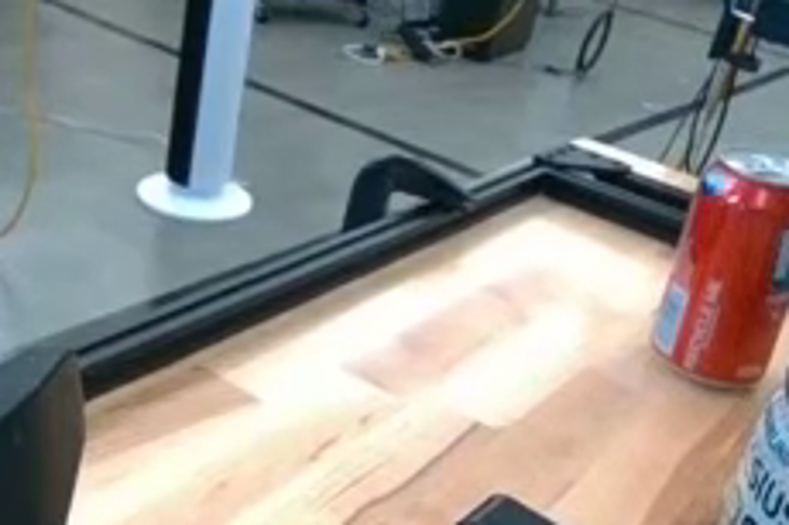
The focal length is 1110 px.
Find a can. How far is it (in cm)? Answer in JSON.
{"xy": [752, 211], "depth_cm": 58.3}
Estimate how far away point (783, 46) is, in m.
1.190
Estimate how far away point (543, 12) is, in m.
4.859
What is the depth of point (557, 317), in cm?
66.1
